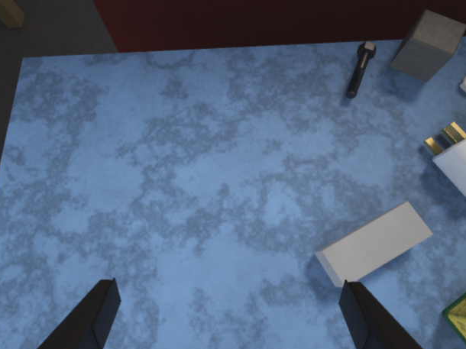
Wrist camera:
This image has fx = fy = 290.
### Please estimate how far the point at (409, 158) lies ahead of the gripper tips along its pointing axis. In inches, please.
6.4 in

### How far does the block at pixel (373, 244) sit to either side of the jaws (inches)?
right 4.5 in

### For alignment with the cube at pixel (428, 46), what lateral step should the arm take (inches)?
right 7.0 in

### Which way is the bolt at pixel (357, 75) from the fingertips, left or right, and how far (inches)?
right 4.9 in

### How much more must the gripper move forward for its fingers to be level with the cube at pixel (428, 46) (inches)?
8.0 in

